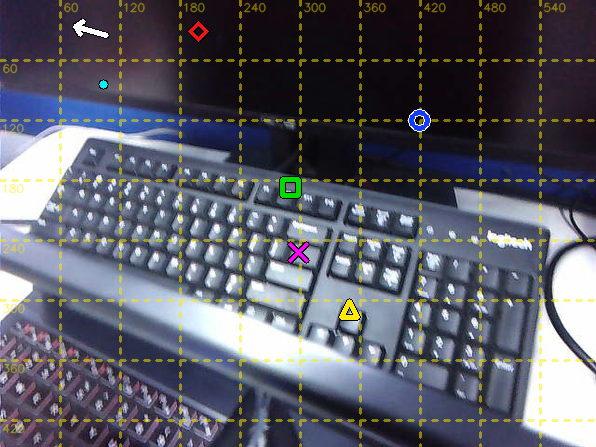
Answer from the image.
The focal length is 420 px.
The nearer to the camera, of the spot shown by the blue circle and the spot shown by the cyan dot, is the spot shown by the blue circle.
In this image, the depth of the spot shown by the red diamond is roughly 26.6 centimetres.
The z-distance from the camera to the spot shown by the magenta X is 32.9 centimetres.
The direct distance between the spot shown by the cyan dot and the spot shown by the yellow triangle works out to 25.6 centimetres.
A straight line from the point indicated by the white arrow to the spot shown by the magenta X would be 22.7 centimetres long.
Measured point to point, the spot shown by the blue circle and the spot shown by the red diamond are 14.8 centimetres apart.
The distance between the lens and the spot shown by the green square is 35.6 centimetres.
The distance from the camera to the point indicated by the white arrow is 30.0 centimetres.
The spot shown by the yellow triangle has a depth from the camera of 30.5 centimetres.
